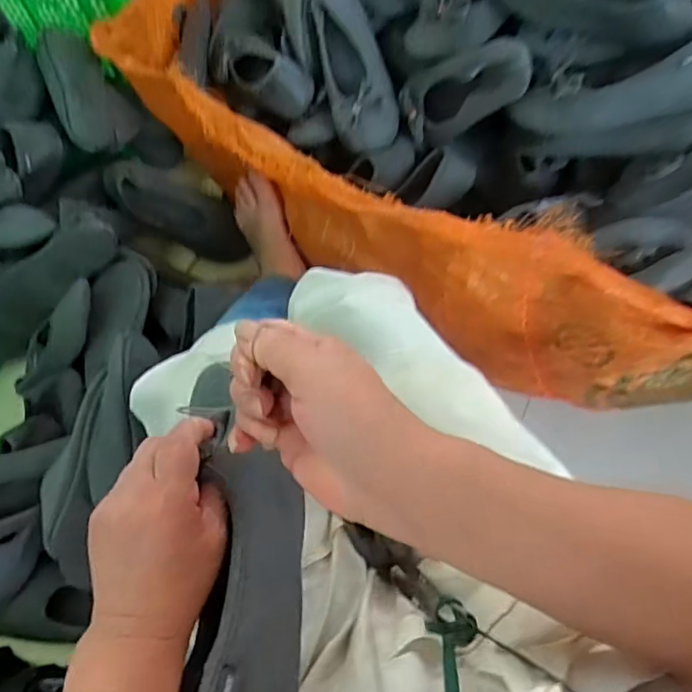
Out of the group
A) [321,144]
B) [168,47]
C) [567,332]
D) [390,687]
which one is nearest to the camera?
[390,687]

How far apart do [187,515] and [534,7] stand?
0.748 m

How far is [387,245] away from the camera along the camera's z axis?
73.6 cm

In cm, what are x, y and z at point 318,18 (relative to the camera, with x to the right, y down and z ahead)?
(-4.1, -47.7, 86.4)

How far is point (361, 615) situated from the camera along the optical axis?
424 millimetres

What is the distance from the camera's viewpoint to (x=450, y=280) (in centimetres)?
68.3

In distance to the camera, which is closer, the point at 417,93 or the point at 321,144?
the point at 417,93

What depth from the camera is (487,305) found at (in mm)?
700

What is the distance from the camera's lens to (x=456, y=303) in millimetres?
714

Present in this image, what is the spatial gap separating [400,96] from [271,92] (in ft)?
0.639

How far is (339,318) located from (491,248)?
223mm

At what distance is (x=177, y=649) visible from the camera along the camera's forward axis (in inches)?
13.14

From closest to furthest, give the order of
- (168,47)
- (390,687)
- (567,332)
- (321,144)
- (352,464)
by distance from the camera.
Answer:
(352,464), (390,687), (567,332), (321,144), (168,47)

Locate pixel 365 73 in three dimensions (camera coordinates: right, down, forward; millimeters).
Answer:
(28, -389, 847)

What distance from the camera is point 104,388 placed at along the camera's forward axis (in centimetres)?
72.1

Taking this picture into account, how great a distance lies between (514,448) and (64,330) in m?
0.605

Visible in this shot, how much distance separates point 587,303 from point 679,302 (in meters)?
0.114

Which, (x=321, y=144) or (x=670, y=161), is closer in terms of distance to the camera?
(x=670, y=161)

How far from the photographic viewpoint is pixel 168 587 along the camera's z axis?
33.0cm

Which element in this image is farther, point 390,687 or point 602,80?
point 602,80

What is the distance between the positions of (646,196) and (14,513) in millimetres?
874

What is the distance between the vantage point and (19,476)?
0.720 meters

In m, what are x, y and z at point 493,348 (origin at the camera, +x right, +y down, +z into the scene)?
(0.192, 0.003, 0.773)
